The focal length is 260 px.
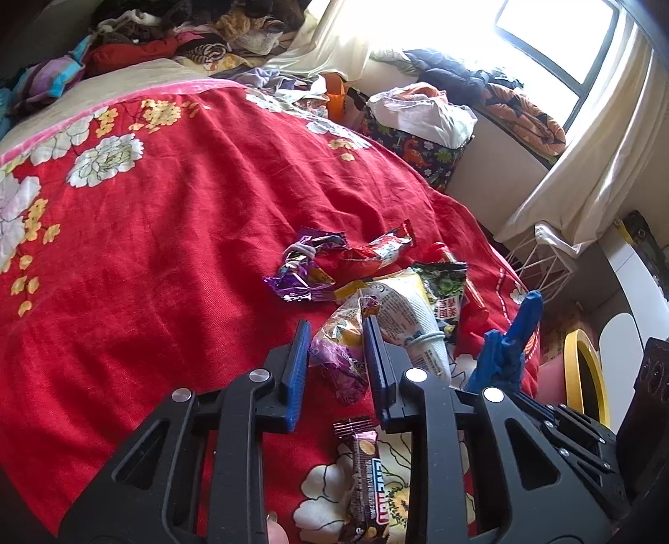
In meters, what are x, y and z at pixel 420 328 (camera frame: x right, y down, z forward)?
(0.054, 0.039, 0.153)

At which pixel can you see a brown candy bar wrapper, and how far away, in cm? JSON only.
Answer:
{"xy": [368, 473], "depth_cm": 9.4}

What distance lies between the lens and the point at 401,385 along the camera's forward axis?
0.251 feet

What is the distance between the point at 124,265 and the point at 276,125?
28.5 cm

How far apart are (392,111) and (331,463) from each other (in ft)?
3.615

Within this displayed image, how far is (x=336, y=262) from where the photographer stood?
175 millimetres

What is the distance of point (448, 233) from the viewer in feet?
0.929

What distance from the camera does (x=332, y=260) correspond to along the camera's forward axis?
0.174m

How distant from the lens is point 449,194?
1394 mm

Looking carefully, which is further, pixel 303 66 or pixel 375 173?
pixel 303 66

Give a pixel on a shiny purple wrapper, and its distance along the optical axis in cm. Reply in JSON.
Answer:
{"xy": [302, 272], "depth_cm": 15.5}

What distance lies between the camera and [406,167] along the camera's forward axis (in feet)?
1.151

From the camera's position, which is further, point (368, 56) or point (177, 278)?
point (368, 56)

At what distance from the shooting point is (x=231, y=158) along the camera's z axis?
222 mm

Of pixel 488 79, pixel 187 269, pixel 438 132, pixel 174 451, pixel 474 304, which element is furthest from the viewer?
pixel 488 79

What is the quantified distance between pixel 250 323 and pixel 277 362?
2.08 inches

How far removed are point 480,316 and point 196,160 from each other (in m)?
0.302

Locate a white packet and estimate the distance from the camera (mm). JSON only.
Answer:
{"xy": [412, 318], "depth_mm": 157}

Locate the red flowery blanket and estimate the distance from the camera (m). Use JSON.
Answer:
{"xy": [158, 251], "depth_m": 0.144}

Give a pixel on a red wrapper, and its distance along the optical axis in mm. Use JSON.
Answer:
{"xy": [379, 251], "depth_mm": 193}

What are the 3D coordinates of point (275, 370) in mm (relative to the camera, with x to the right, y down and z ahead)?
(-21, 37, 84)

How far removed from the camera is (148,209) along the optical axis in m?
0.166
